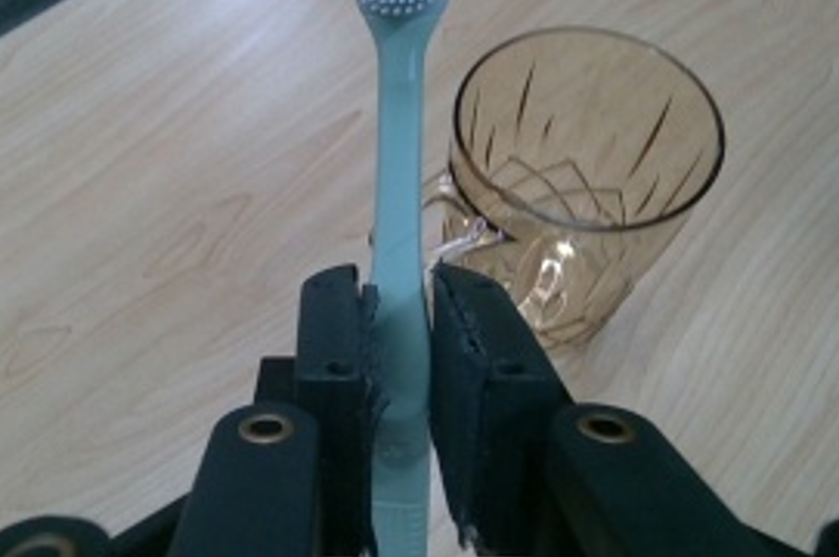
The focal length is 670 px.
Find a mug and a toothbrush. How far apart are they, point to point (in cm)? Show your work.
Mug: pixel (580, 177), depth ≈ 26.3 cm
Toothbrush: pixel (400, 298), depth ≈ 9.8 cm
Difference across the image ≈ 9.9 cm
Depth difference = 26.3 - 9.8 = 16.5 cm
Straight-line distance = √(difference across the image² + depth difference²) = √(9.9² + 16.5²) = 19.2 cm
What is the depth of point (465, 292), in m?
0.096
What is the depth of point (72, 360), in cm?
28.0
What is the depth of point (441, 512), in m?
0.241
